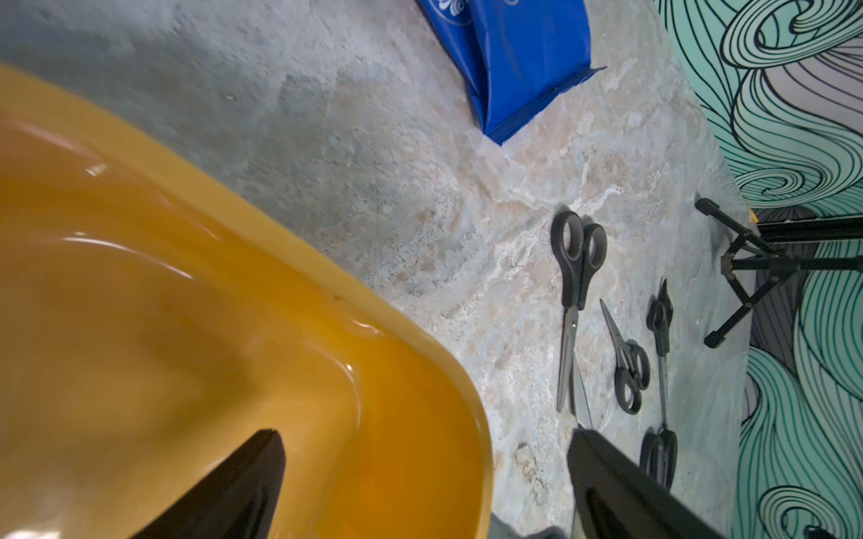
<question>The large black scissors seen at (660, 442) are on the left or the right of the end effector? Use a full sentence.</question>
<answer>Horizontally, the large black scissors seen at (660, 442) are offset from the gripper to the right.</answer>
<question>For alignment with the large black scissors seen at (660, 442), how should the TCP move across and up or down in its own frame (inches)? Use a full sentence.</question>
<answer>Aligning the claw with the large black scissors seen at (660, 442) in the end effector's frame takes 10.0in to the right and 8.3in down.</answer>
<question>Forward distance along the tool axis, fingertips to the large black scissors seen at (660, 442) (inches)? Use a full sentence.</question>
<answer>The forward offset of the large black scissors seen at (660, 442) from the gripper's fingertips along the gripper's axis is 6.0in.</answer>
